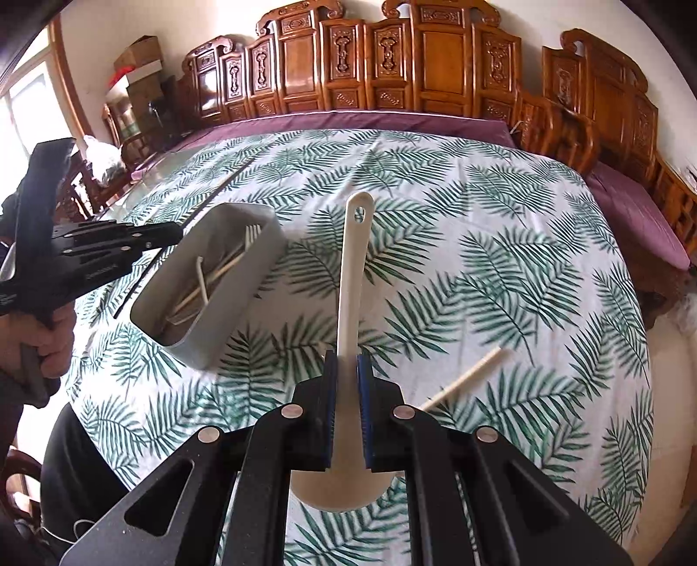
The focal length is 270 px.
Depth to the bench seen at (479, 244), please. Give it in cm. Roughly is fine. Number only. 30
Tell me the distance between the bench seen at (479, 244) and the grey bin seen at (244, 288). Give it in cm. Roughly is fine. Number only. 28
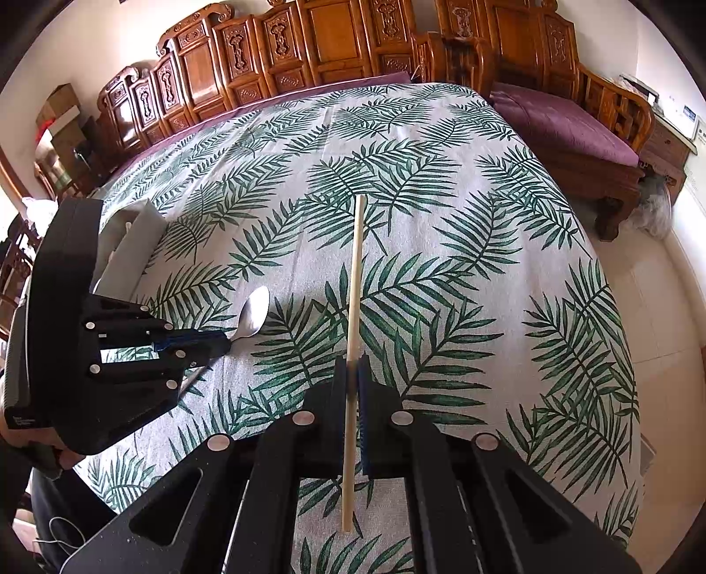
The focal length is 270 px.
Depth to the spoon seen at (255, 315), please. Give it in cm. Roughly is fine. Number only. 21
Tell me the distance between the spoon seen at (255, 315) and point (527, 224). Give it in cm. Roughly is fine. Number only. 26
